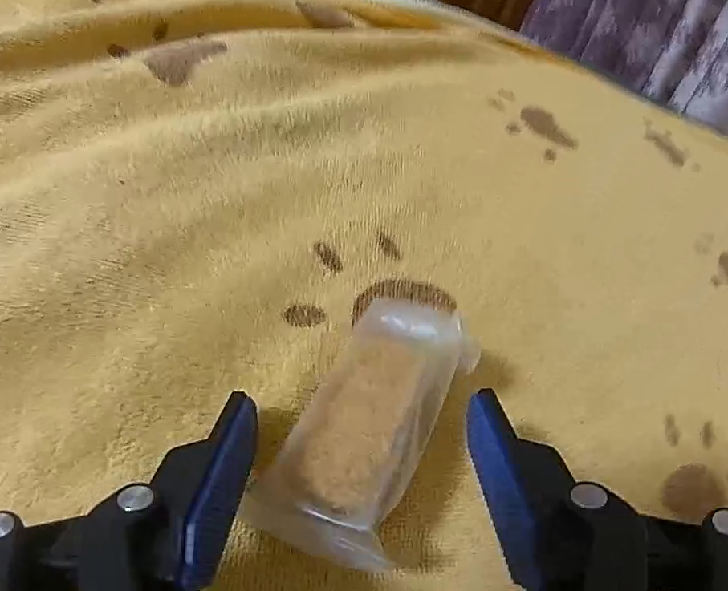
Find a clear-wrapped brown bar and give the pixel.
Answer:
(373, 426)

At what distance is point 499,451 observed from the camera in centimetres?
9.4

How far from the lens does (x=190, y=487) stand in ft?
0.263

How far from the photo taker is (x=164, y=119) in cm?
17.5

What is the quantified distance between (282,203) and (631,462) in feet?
0.521

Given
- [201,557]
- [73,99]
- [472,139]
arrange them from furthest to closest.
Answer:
[472,139], [73,99], [201,557]

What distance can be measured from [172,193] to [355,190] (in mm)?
72

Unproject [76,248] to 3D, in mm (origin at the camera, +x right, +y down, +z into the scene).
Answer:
(-87, -13, 132)

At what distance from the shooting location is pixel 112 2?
0.211m

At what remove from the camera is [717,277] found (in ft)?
0.812

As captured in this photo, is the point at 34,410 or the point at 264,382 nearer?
the point at 34,410

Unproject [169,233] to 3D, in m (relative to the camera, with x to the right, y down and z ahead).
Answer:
(-0.062, -0.019, 0.148)

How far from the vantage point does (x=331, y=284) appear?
163mm

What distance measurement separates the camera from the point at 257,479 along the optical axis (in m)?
0.117

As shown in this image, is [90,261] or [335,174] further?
[335,174]

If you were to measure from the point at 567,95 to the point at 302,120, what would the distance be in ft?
0.782

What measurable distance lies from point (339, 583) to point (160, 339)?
8.0 centimetres

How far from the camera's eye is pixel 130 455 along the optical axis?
0.107 meters
